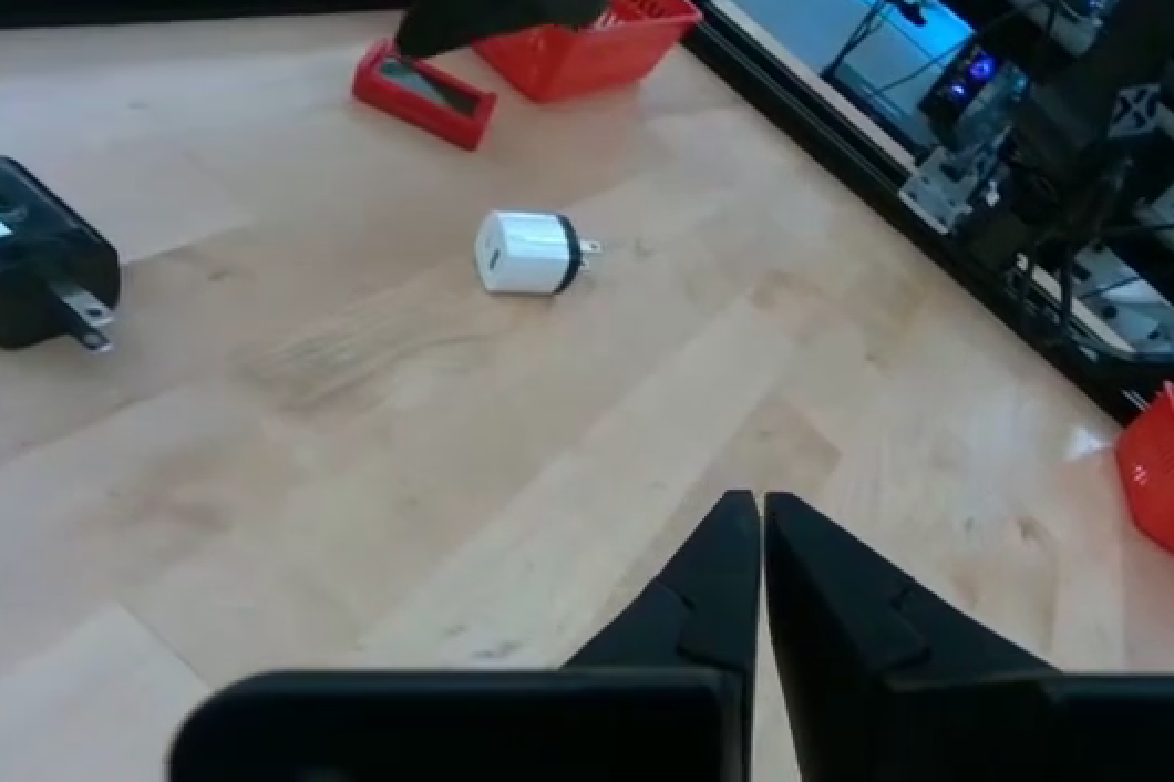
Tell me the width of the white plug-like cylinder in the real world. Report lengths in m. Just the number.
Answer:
0.045
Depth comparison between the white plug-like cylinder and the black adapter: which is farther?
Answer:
white plug-like cylinder
